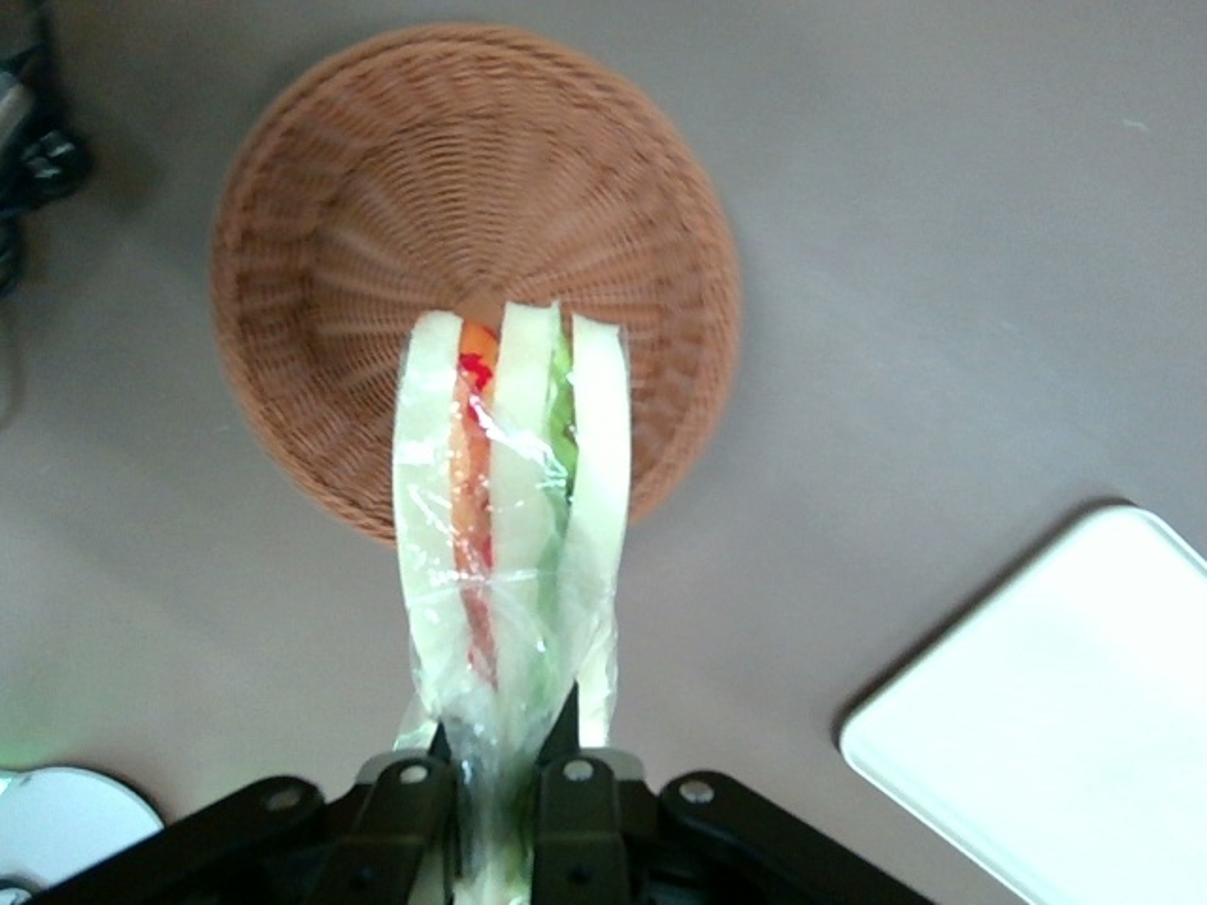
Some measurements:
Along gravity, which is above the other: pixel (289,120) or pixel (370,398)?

Pixel (289,120) is higher.

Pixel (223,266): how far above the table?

It's 0.049 m up.

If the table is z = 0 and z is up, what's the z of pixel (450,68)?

It's 0.042 m up.

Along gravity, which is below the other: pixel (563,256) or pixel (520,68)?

Pixel (563,256) is lower.

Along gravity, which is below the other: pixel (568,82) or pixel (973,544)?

It's pixel (973,544).

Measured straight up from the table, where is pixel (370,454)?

It's 0.024 m up.

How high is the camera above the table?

The camera is at 0.454 m.

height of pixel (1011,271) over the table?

It's 0.000 m up.

